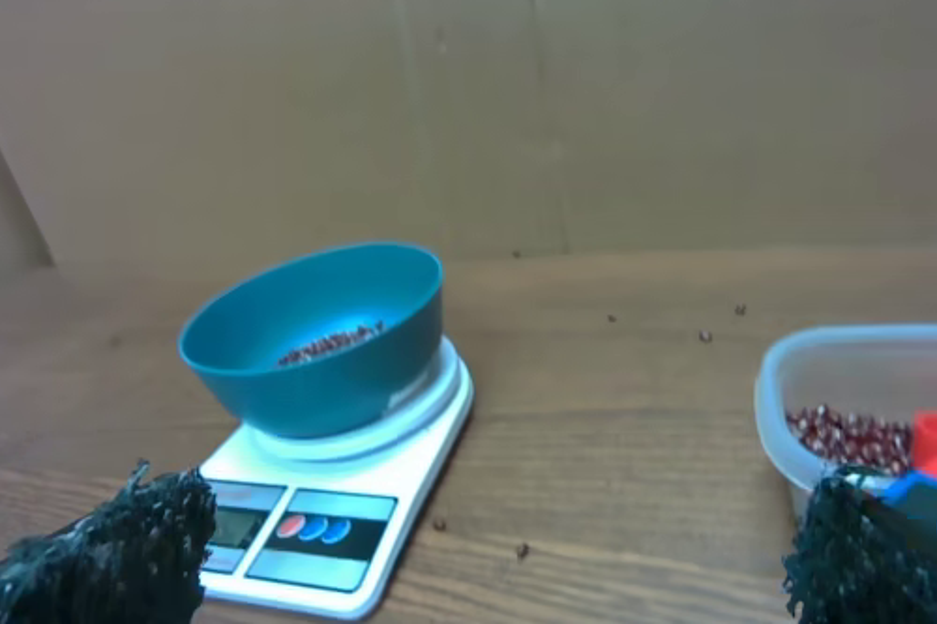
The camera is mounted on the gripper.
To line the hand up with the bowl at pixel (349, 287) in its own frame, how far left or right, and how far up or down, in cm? left: 12.8 cm, down: 12.6 cm
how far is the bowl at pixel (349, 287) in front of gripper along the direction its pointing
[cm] about 35.2 cm
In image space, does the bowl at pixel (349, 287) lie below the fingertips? no
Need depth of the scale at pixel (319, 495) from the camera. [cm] about 34.4 cm
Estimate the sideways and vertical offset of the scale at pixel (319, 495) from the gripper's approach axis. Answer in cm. left: 11.1 cm, down: 18.1 cm
